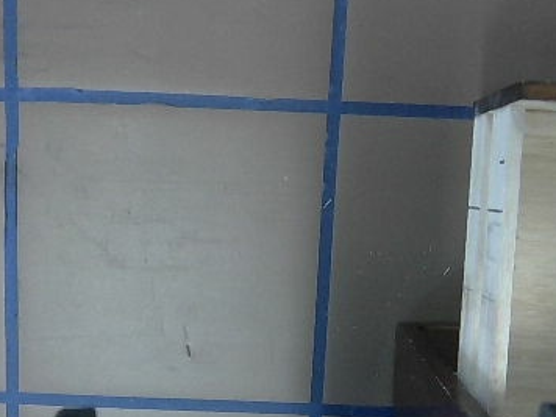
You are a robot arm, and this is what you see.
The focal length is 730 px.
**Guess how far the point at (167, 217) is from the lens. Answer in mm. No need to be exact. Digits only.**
554

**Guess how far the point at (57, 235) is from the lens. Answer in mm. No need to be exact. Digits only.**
553

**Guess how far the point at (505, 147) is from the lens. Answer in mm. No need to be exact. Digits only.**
389

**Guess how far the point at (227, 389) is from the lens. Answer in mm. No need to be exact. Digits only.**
568

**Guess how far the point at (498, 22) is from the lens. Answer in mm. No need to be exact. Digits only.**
546

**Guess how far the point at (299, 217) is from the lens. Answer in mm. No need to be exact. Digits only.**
556

